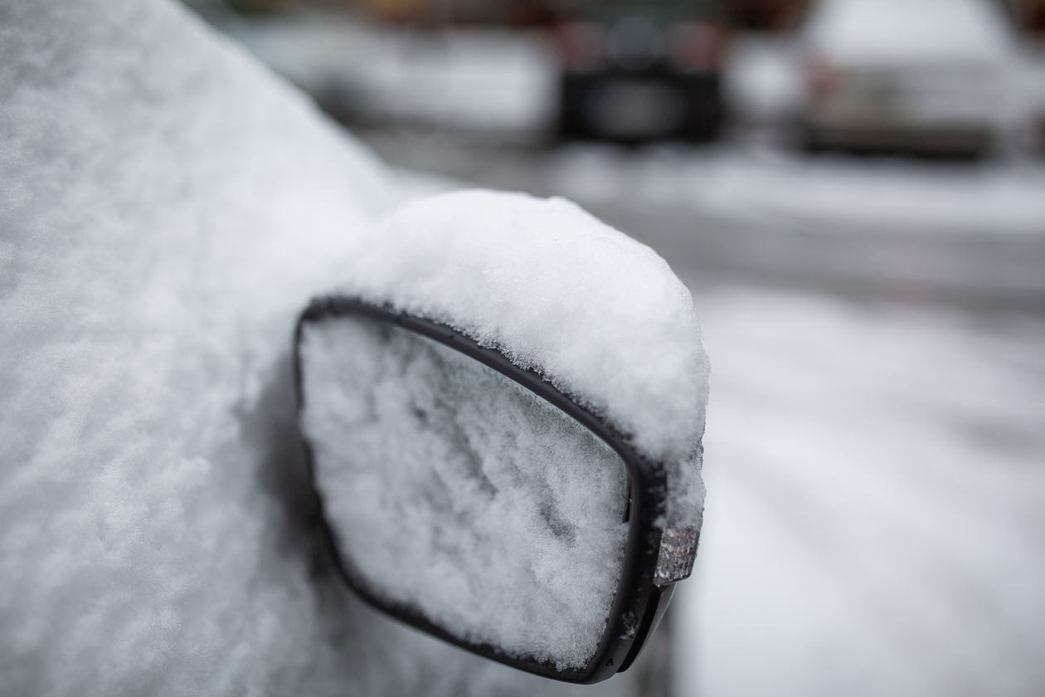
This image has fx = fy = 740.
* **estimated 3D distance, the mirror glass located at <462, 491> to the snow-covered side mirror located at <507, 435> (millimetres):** 41
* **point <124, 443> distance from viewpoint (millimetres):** 332
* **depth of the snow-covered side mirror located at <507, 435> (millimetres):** 360
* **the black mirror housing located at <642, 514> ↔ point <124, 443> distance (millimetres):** 231
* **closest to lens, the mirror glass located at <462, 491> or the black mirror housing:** black mirror housing
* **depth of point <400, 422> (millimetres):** 391
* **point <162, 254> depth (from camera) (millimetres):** 385
